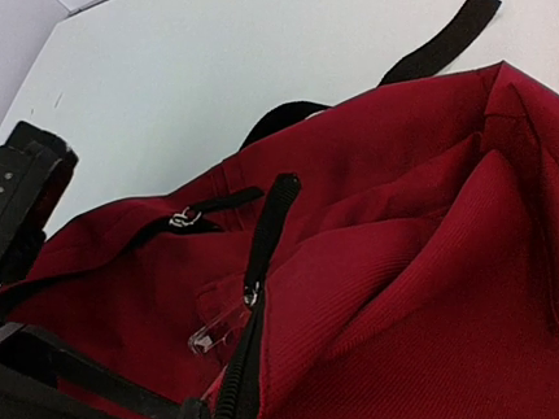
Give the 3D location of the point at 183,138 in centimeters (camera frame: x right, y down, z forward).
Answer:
(-8.0, -6.0, 36.6)

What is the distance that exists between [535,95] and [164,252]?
0.210 m

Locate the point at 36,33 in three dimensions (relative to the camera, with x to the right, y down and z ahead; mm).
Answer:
(-411, -303, 645)

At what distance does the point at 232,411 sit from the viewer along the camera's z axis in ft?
0.276

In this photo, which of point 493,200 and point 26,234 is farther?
point 493,200

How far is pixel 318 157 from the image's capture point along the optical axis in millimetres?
254

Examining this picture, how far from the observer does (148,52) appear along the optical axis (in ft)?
1.493

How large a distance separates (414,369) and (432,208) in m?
0.092

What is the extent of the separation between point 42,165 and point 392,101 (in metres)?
0.179

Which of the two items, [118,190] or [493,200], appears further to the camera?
[118,190]

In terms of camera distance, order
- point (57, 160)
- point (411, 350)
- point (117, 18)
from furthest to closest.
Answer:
point (117, 18)
point (411, 350)
point (57, 160)

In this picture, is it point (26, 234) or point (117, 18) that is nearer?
point (26, 234)

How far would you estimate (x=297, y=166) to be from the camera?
25.8 centimetres

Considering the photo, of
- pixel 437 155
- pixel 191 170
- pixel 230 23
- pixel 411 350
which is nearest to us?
pixel 411 350

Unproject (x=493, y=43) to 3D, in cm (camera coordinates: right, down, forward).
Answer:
(14.9, -11.0, 26.9)

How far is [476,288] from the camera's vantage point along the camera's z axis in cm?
17.4

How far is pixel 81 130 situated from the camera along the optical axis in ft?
1.482

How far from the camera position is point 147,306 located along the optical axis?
23.6cm

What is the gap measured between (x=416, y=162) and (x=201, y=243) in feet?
0.409

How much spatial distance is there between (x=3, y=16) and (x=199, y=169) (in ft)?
1.759

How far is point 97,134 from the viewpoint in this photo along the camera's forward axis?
0.430 metres

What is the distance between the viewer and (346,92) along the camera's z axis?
307 millimetres

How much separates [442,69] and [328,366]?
214mm
